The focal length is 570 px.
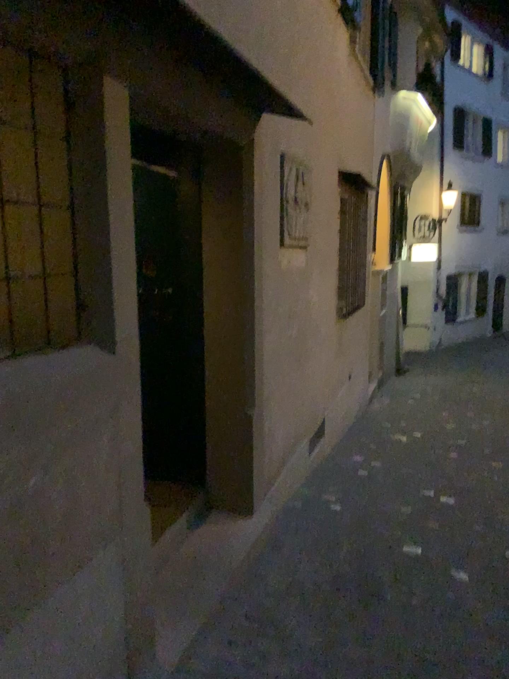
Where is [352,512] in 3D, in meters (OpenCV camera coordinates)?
(0.71, 1.30, 4.07)

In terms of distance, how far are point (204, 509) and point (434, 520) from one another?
1.73 meters

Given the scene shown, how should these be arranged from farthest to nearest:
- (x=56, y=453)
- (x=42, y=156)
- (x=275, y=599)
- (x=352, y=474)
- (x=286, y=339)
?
(x=352, y=474) > (x=286, y=339) > (x=275, y=599) > (x=42, y=156) > (x=56, y=453)

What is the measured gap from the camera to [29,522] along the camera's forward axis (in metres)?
1.48

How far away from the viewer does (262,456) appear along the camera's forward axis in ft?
11.4

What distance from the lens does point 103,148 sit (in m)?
1.72

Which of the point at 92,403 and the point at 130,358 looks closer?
the point at 92,403

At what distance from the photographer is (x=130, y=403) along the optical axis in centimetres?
193

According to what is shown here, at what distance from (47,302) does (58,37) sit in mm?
764

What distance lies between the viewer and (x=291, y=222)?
12.8ft

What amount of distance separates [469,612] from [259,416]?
4.84 feet

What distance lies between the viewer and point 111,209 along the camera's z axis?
5.73ft

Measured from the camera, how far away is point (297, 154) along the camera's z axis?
3939mm

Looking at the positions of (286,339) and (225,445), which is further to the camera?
(286,339)

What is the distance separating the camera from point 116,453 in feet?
6.15

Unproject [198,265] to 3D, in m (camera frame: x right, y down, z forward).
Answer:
(-0.31, -0.38, 3.18)

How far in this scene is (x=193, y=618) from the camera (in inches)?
97.4

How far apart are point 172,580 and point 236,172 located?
2.13 metres

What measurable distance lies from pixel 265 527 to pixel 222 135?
2241 mm

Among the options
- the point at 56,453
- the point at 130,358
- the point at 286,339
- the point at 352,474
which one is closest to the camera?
the point at 56,453

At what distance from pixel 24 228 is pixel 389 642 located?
7.33ft

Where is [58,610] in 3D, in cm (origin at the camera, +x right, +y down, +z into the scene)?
(-55, 79, 161)

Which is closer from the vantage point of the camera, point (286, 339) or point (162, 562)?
point (162, 562)
